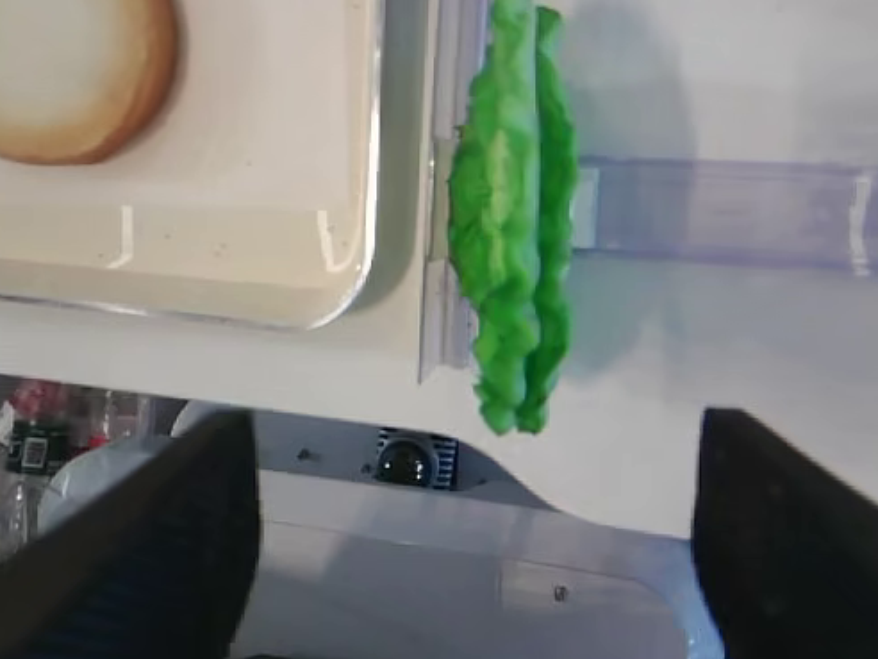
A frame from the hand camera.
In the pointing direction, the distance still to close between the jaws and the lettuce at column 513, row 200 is 0.065 m.
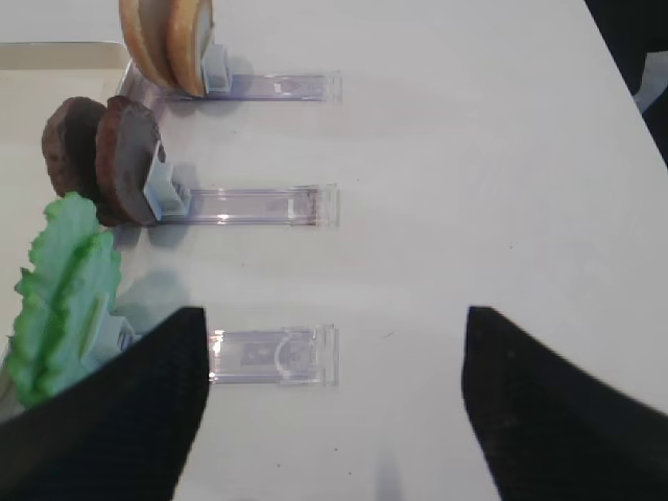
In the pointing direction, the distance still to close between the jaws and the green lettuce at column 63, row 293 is 0.117 m.
